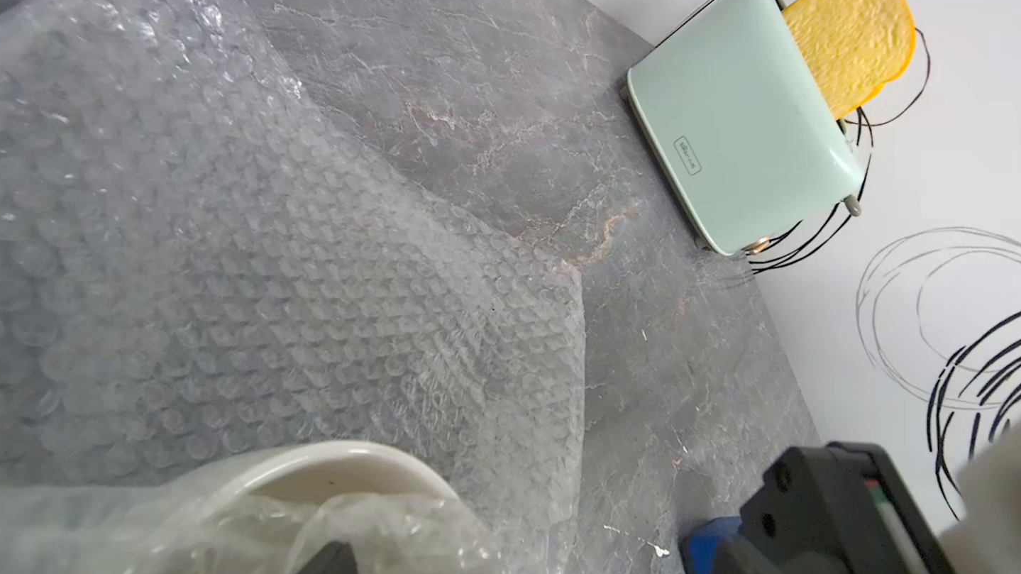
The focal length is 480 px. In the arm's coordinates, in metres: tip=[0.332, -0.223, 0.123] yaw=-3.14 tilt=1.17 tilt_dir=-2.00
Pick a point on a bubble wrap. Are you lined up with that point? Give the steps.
Bubble wrap: pixel (159, 282)
Where the gripper would land if lowered straight down: (294, 564)
Error right in the picture ≈ -0.067 m
Error up in the picture ≈ 0.081 m
Picture right, in the arm's axes = (cos(yaw), sin(yaw)) = (cos(-3.14), sin(-3.14)) = (-1.000, -0.002)
Picture up, in the arm's axes = (-sin(yaw), cos(yaw)) = (0.002, -1.000)
Move = error right · picture right + error up · picture up = -0.067 · (-1.000, -0.002) + 0.081 · (0.002, -1.000) = (0.067, -0.081) m
Target = tip + move = (0.332, -0.223) + (0.067, -0.081) = (0.399, -0.304) m
Length of the move = √(0.067² + (-0.081)²) = 0.105 m
Lined up (within 0.02 m)? 0.105 ≥ 0.02, so no
